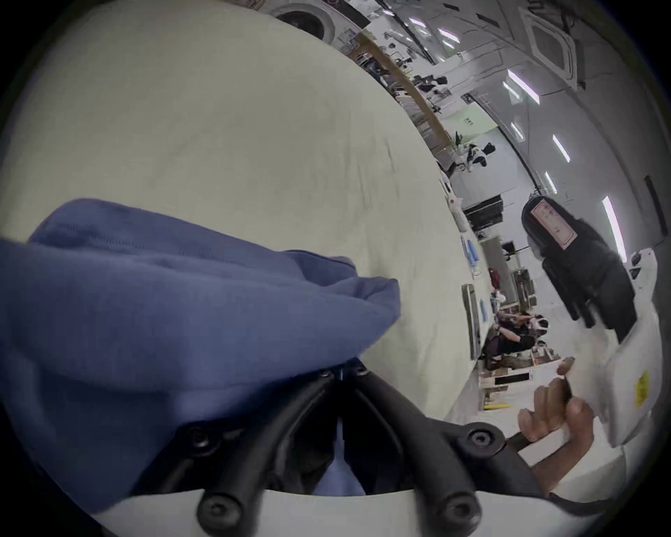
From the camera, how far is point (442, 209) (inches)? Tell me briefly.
Approximately 16.6 inches.
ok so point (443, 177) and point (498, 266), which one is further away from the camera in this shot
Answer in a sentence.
It would be point (498, 266).
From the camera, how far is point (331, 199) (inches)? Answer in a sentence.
It's roughly 5.9 inches from the lens.
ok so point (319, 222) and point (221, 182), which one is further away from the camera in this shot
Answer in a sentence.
My answer is point (319, 222).
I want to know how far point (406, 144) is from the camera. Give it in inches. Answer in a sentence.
Its depth is about 15.5 inches.
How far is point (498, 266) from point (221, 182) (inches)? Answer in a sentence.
That's roughly 144.0 inches.
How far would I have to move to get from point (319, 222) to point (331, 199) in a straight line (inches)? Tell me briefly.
Close to 1.1 inches.
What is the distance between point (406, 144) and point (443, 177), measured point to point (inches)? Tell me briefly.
Somewhere around 15.8 inches.
